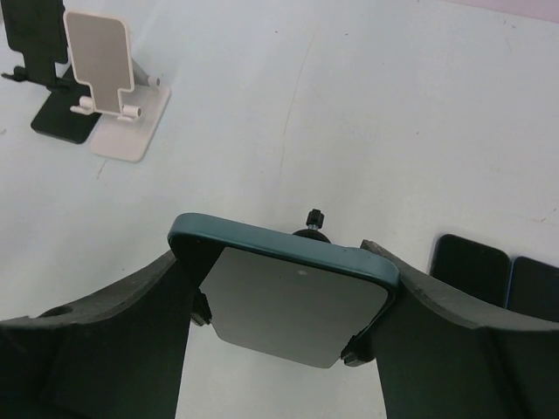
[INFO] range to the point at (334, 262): 3.7in.
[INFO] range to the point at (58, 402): 2.4in.
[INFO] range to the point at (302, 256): 3.7in.
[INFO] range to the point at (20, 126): 16.3in.
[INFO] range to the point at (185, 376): 12.3in.
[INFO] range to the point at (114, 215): 14.6in.
